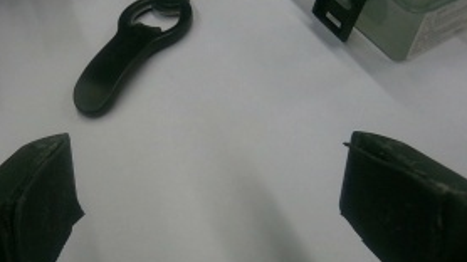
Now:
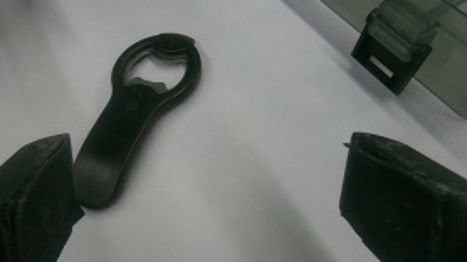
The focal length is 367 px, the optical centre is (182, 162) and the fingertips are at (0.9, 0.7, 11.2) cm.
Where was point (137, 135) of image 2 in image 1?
[131, 61]
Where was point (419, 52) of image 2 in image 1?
[356, 0]
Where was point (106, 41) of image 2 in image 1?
out of view
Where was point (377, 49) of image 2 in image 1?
[330, 4]
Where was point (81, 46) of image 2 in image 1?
[97, 1]
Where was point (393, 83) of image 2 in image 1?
[340, 30]
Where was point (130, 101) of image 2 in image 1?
[130, 37]
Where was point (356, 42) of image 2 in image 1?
[315, 0]
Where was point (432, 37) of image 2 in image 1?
out of view
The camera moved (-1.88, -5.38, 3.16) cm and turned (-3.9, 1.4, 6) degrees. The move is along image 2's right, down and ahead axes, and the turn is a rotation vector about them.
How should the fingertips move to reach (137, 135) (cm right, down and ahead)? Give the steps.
In image 1: (131, 61)
Lens distortion: small
Without the rotation = (131, 61) rotated by (3.9, -1.4, -6) degrees = (109, 40)
Disparity in y = 40 - 135 = -95 px
Pixels from centre = 40 - 162 = -122 px
Depth = (focal length * move down - pixels from centre * move ahead) / disparity = (367 * (-5.38) - (-122) * 3.16) / (-95) = (-1974.46 - (-385.52)) / (-95) = -1588.94 / (-95) = 16.7 cm
Right of the camera = (x - centre x) * depth / focal length = (137 - 182) * 16.7 / 367 = -2.0 cm
Down from the camera = (y - centre y) * depth / focal length = (135 - 162) * 16.7 / 367 = -1.2 cm
Offset = (right, down, depth) - fingertips = (-2.0, -1.2, 16.7) - (0.9, 0.7, 11.2) = (-2.9, -1.9, 5.5) cm
Is that point where the fingertips would close? no
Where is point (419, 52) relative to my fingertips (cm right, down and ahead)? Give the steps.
In image 1: (356, 0)
Lens distortion: small
Without the rotation = (356, 0) rotated by (3.9, -1.4, -6) degrees = (331, -46)
Disparity in y = -46 - 52 = -98 px
Pixels from centre = -46 - 162 = -208 px
Depth = (focal length * move down - pixels from centre * move ahead) / disparity = (367 * (-5.38) - (-208) * 3.16) / (-98) = (-1974.46 - (-657.28)) / (-98) = -1317.18 / (-98) = 13.4 cm
Right of the camera = (x - centre x) * depth / focal length = (419 - 182) * 13.4 / 367 = 8.7 cm
Down from the camera = (y - centre y) * depth / focal length = (52 - 162) * 13.4 / 367 = -4.0 cm
Offset = (right, down, depth) - fingertips = (8.7, -4.0, 13.4) - (0.9, 0.7, 11.2) = (7.8, -4.7, 2.2) cm
Is that point where the fingertips would close? no
